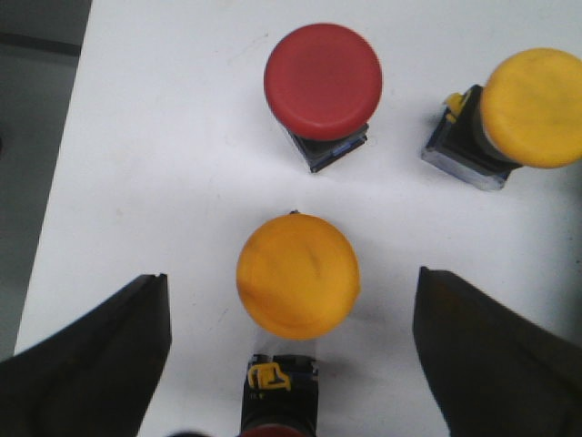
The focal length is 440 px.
Tell me how far into the scene the spot at column 66, row 257 sits, measured from the camera. Round it. Spell it out. Answer: Twenty-two centimetres
Tell me how far into the scene the spot at column 125, row 98 sits, measured from the camera. Round it. Spell it out. Answer: Twenty-two centimetres
Tell me how far into the scene the spot at column 37, row 360 sits, measured from the camera. Round it. Spell it out. Answer: Seven centimetres
